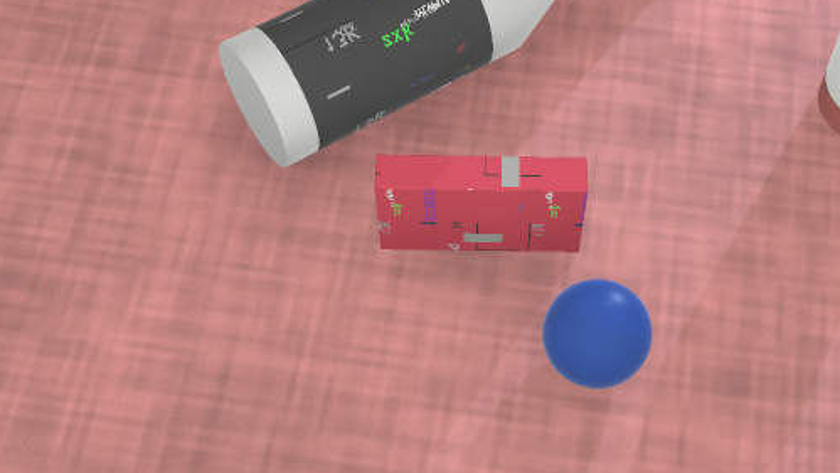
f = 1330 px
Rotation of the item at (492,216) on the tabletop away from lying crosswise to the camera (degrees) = 2°
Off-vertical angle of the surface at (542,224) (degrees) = 0°
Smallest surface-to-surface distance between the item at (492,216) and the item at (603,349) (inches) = 1.1 inches
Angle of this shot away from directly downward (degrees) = 31°
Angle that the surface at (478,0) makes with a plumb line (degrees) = 49°
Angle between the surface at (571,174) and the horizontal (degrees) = 0°
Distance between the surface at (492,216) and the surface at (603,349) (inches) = 3.0 inches
